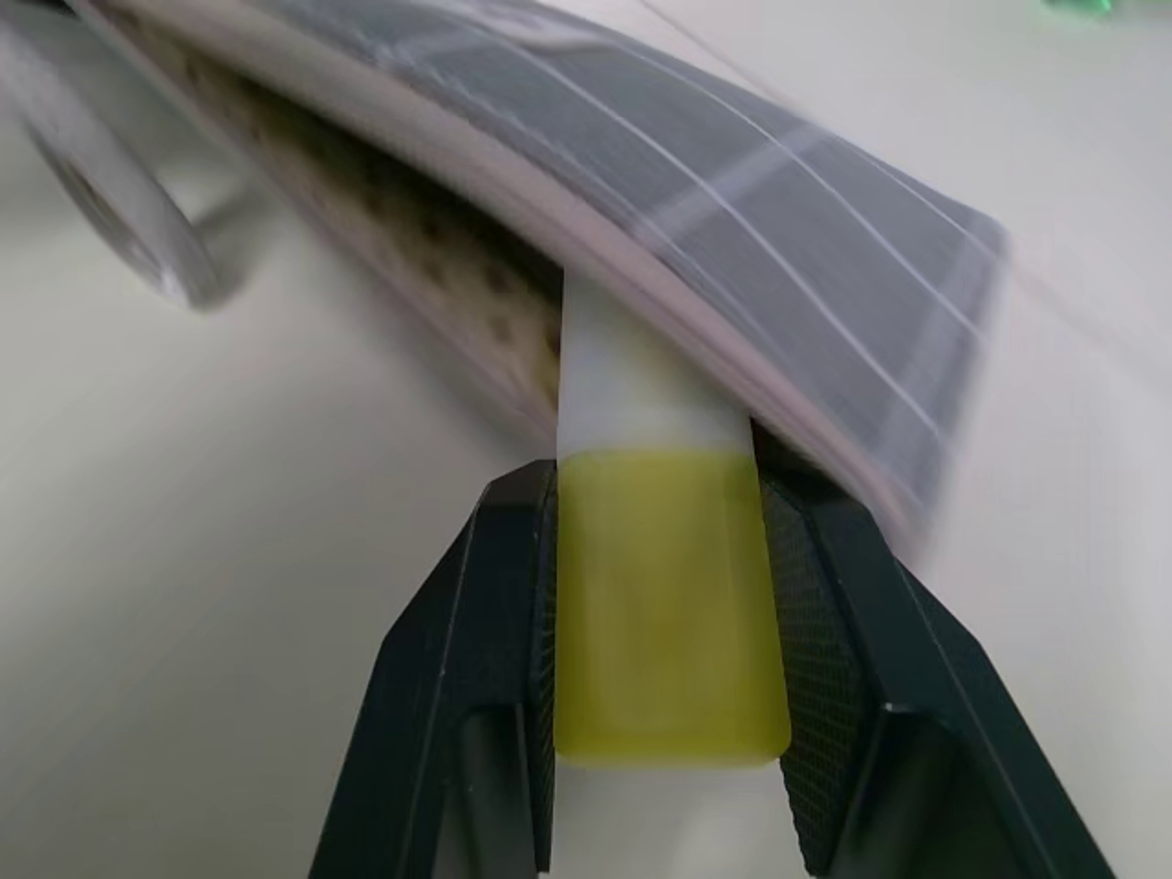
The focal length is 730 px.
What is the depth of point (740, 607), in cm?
7.9
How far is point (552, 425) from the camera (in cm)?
11.0
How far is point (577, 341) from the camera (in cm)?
9.5
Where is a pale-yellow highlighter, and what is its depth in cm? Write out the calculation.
Position in the image: (663, 621)
Edges: (559, 521), (764, 521)
Size in pixels = 764 - 559 = 205 px
Physical size: about 2.4 cm
Depth = focal length * physical size / size in pixels = 730 * 2.4 / 205 = 8.5 cm
